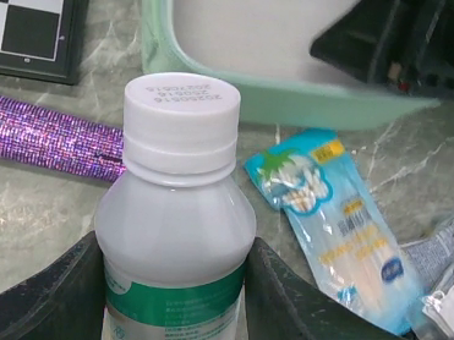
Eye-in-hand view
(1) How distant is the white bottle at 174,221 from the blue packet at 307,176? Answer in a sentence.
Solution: The 3D distance between the blue packet at 307,176 and the white bottle at 174,221 comes to 270 millimeters.
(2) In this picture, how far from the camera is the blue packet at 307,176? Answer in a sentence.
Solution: Seen from the camera, the blue packet at 307,176 lies at a depth of 371 millimeters.
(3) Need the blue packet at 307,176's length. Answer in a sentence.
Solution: Taking its longest dimension, the blue packet at 307,176 measures about 172 millimeters.
